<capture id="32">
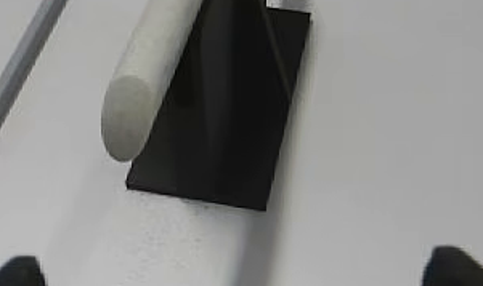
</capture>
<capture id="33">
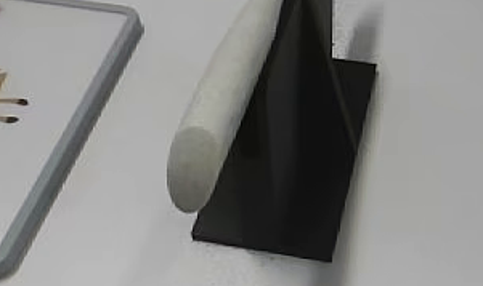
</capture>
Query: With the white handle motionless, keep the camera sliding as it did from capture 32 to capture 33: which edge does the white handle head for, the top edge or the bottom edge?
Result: the bottom edge
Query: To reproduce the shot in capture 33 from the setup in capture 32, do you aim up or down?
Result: up
